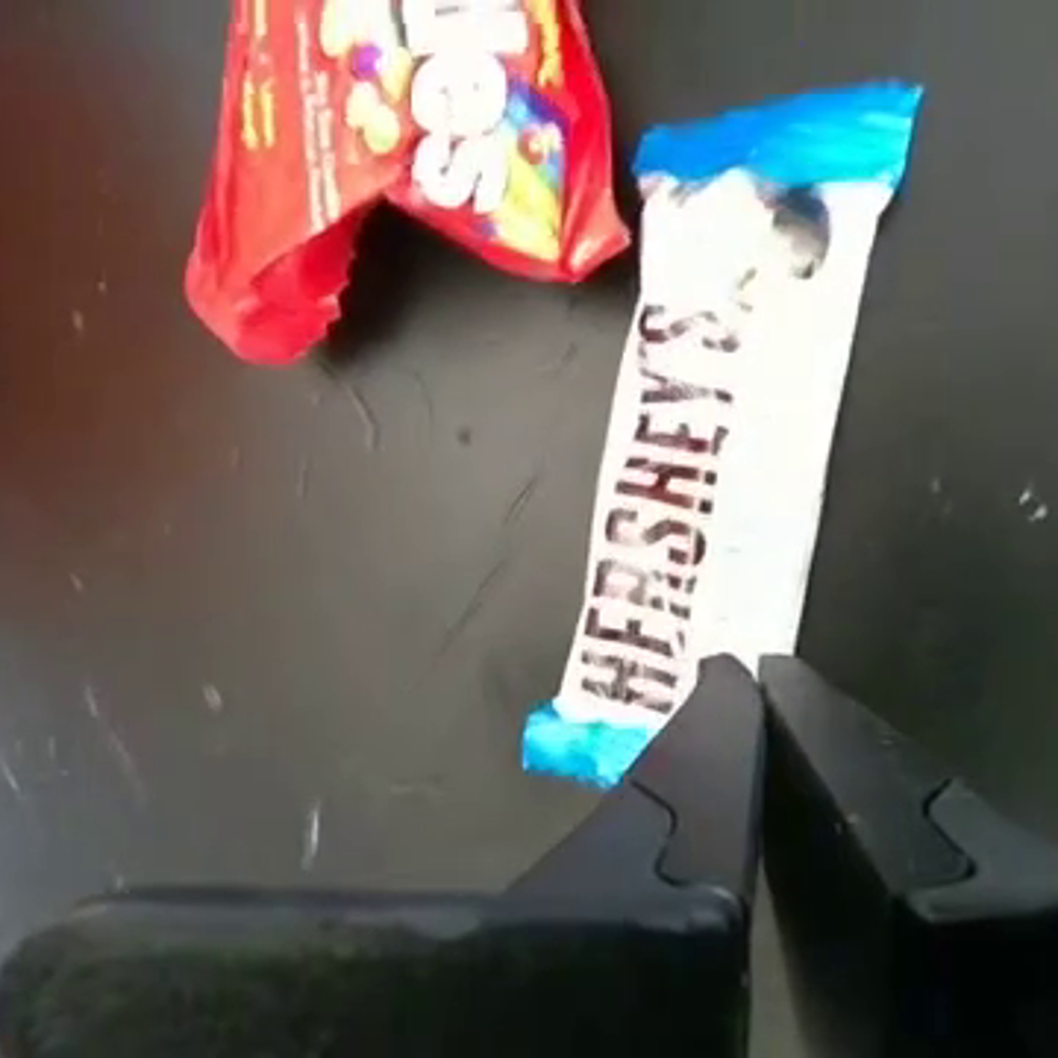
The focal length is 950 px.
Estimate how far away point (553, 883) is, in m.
0.059
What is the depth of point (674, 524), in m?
0.125
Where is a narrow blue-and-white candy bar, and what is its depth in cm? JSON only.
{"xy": [712, 412], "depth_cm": 12.3}
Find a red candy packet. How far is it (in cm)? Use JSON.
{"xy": [404, 133], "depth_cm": 10.8}
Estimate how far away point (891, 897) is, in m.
0.057
